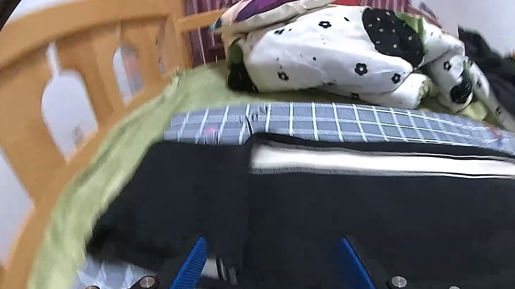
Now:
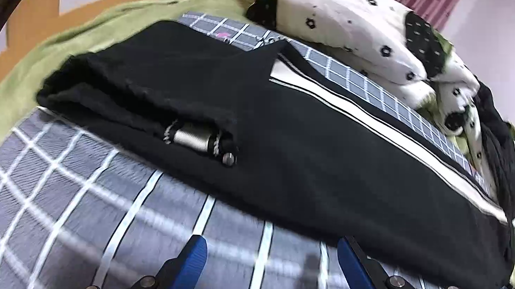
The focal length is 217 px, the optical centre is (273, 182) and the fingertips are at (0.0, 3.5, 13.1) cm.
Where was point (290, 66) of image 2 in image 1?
[272, 146]
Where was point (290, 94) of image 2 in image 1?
[279, 178]
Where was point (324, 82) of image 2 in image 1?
[308, 146]
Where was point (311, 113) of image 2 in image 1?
[304, 187]
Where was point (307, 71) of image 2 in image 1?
[290, 142]
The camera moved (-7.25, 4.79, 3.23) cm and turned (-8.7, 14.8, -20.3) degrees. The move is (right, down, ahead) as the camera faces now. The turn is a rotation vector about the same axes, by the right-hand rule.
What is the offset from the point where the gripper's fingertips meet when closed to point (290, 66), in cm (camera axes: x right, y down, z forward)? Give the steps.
In image 1: (272, 146)
Lens distortion: significant, but it mostly cancels in the depth
Without the rotation = (272, 146) rotated by (8.7, -14.8, 20.3) degrees = (234, 102)
Disparity in x = 234 - 290 = -56 px
Pixels from centre = 234 - 273 = -39 px
Depth = (focal length · move right - pixels from centre · move ahead) / disparity = (217 · (-7.25) - (-39) · 3.23) / (-56) = (-1573.25 - (-125.97)) / (-56) = -1447.28 / (-56) = 25.8 cm
Right of the camera ≈ 2.3 cm
Down from the camera ≈ -15.5 cm
Offset = (right, down, depth) - fingertips = (2.3, -15.5, 25.8) - (0.0, 3.5, 13.1) = (2.3, -19.0, 12.7) cm
Between the fingers? no
